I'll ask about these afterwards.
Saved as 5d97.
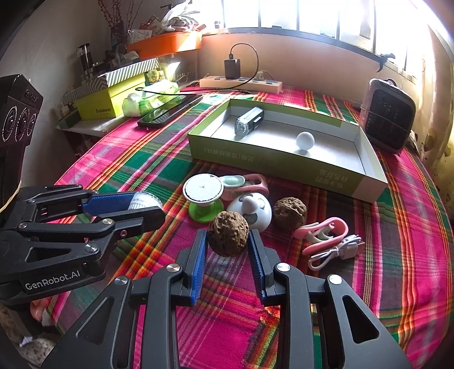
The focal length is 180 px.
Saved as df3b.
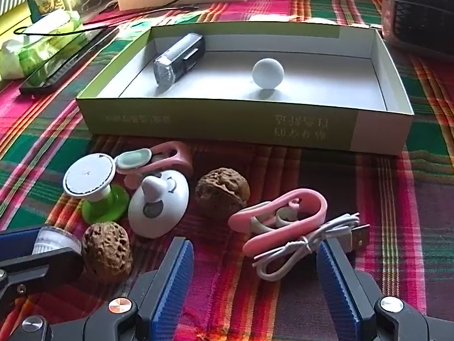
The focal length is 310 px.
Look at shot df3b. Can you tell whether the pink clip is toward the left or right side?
Right.
